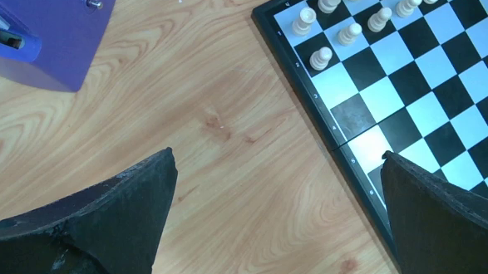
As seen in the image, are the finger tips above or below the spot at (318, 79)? below
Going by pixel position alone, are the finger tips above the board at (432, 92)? no
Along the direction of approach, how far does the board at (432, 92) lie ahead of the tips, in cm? 14.6
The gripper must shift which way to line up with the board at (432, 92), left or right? right
